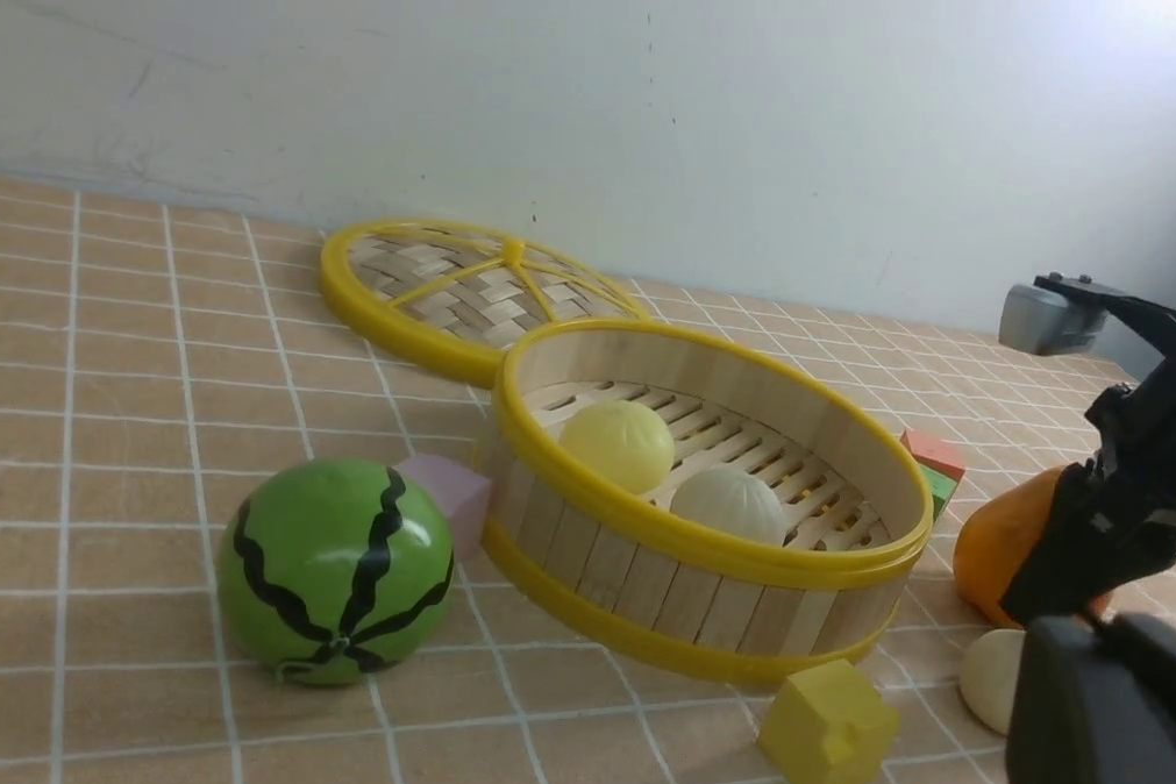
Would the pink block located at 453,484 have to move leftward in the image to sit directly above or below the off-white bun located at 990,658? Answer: No.
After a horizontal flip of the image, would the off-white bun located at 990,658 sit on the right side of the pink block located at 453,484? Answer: No.
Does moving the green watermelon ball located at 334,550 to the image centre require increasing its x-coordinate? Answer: Yes.
